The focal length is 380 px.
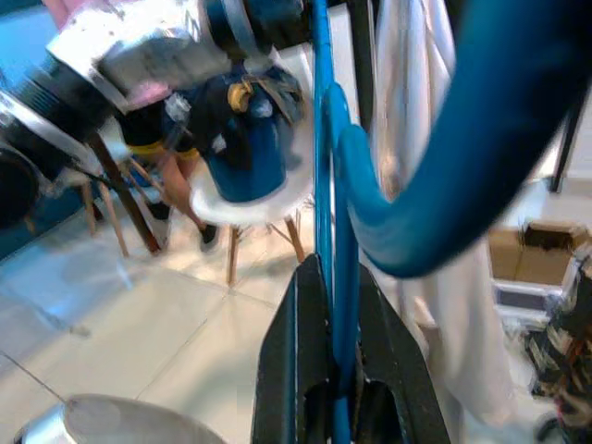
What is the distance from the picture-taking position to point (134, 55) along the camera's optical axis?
0.263 meters

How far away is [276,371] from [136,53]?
0.861ft

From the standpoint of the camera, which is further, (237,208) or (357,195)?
(237,208)

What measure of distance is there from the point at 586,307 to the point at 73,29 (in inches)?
23.53

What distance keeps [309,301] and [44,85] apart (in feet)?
0.882

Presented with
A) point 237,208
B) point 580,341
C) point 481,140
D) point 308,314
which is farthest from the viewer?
point 237,208

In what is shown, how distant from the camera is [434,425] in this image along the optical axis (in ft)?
0.200

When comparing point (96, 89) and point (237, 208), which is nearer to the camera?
point (96, 89)

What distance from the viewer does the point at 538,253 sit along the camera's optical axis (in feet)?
3.177

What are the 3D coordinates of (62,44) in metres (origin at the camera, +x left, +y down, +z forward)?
(0.164, -0.121, 0.262)

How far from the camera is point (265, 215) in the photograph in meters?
1.022

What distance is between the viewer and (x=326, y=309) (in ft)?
0.254

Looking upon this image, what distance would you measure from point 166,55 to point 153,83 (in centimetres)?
3.3

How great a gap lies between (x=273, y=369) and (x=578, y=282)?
20.12 inches

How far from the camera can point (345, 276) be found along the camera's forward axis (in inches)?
2.55

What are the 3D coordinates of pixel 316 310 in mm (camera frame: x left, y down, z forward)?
(-5, 20, 78)

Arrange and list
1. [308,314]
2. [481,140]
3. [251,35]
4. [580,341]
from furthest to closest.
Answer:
1. [580,341]
2. [251,35]
3. [308,314]
4. [481,140]

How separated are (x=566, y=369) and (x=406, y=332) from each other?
0.585m

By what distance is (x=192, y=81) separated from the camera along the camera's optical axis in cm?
28.5

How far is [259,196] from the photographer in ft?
3.467

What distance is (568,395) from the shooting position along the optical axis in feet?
1.733

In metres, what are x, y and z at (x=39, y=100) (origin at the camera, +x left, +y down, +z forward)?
(0.175, -0.080, 0.255)

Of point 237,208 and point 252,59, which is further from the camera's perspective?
point 237,208
